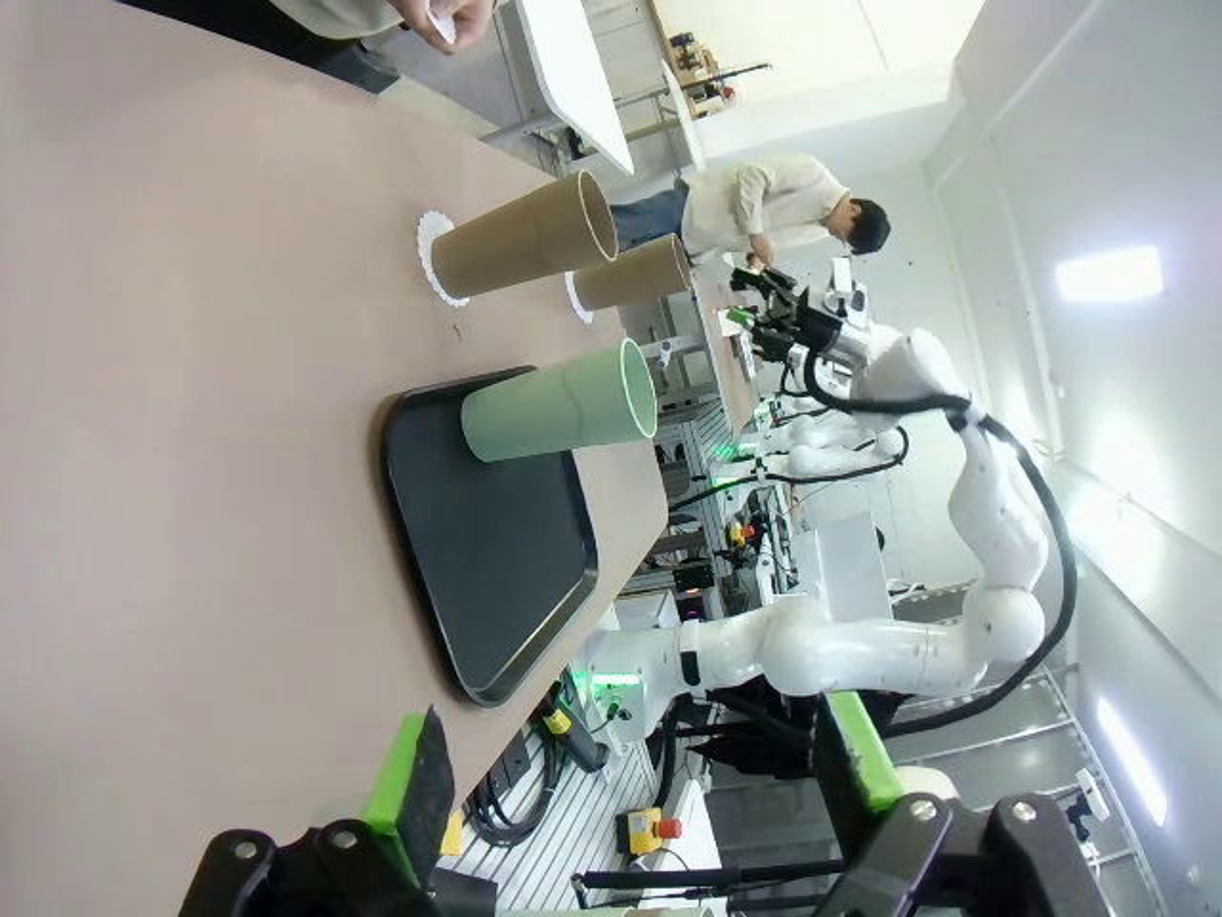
Distance between the mint cup located at column 592, row 400 and the brown cup located at column 554, row 230 please
a) 1.9 inches
b) 3.3 inches
c) 5.9 inches
c
What would you say the width of the mint cup located at column 592, row 400 is?
a) 2.8 inches
b) 1.3 inches
c) 12.6 inches
d) 5.9 inches
a
Before I go further, how long is the mint cup located at column 592, row 400?
a) 6.8 inches
b) 10.0 inches
c) 14.8 inches
a
wondering how long the brown cup located at column 554, row 230 is
a) 6.6 inches
b) 3.2 inches
a
